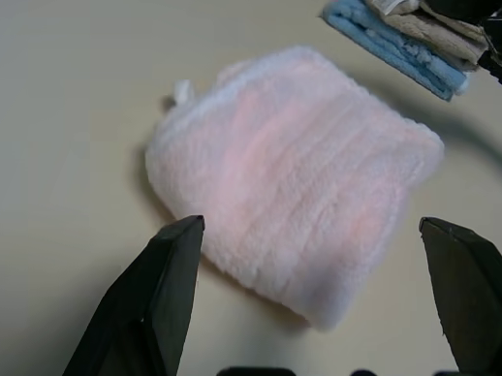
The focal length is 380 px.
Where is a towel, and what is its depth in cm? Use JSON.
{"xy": [298, 168], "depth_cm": 19.8}
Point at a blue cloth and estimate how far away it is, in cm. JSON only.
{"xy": [346, 14], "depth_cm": 41.5}
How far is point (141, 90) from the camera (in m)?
0.243
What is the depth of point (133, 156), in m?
0.209
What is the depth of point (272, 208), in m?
0.186
